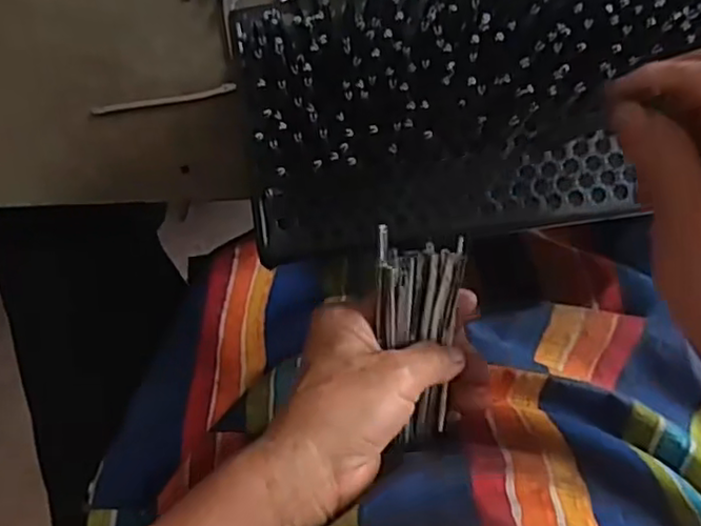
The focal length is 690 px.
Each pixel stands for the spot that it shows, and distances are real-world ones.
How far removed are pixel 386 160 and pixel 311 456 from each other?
0.149 meters

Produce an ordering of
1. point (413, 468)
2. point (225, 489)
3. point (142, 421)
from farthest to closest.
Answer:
point (142, 421) → point (413, 468) → point (225, 489)

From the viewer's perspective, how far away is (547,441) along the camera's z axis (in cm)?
35.9

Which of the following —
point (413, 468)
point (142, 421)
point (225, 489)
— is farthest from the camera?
point (142, 421)

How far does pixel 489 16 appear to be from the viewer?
0.345 m

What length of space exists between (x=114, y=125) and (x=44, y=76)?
0.191 ft

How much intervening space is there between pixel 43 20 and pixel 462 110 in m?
0.307

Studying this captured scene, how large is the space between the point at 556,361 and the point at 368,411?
182 millimetres

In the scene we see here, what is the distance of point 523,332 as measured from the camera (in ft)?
1.450

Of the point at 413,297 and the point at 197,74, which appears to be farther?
the point at 197,74

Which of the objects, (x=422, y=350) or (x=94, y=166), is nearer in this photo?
(x=422, y=350)

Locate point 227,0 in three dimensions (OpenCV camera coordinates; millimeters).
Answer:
(-84, -178, 464)

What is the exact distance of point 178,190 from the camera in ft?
1.513

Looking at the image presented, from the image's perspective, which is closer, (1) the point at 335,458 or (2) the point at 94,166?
(1) the point at 335,458

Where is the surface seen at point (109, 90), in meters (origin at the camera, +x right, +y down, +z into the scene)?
(-0.166, -0.119, 0.462)

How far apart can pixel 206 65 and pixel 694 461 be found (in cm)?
38.8

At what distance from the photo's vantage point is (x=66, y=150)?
0.456m

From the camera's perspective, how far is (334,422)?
304 millimetres

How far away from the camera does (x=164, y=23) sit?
1.533ft

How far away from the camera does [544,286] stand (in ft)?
1.666

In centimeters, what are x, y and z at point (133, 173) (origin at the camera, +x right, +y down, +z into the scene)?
(-14.9, -6.2, 45.8)

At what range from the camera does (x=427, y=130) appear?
343mm

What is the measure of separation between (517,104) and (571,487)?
0.182 m
